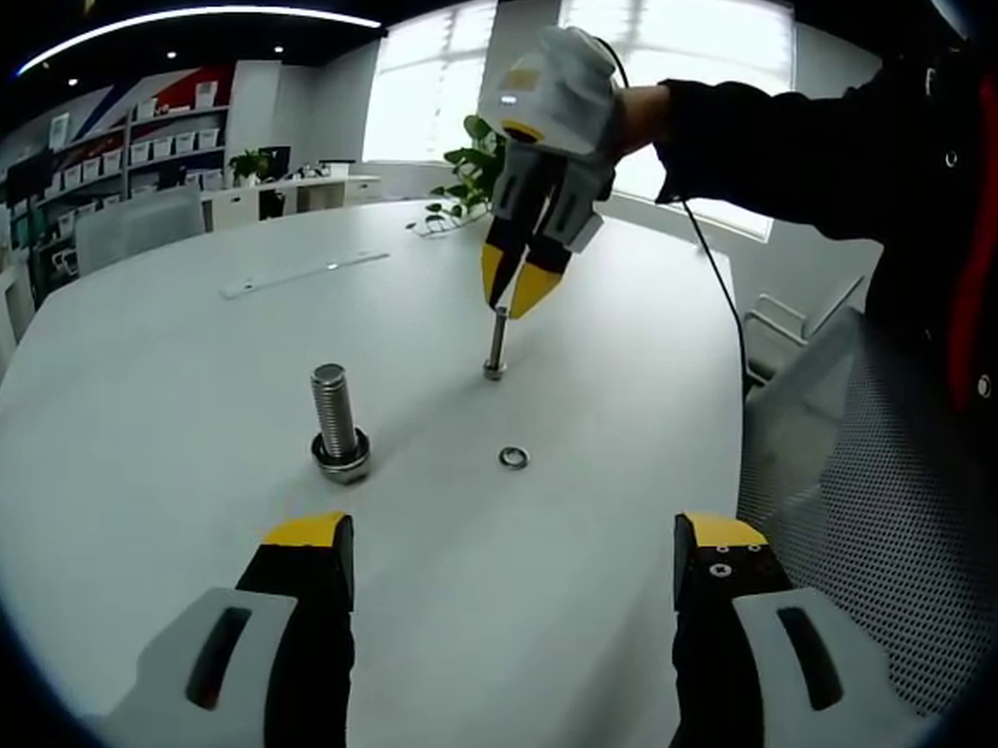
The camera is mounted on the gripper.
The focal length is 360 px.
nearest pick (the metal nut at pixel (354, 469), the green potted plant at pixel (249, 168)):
metal nut
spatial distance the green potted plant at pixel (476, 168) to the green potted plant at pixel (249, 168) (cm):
315.6
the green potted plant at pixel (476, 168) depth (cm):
77.6
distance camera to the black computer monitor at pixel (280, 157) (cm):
300.7
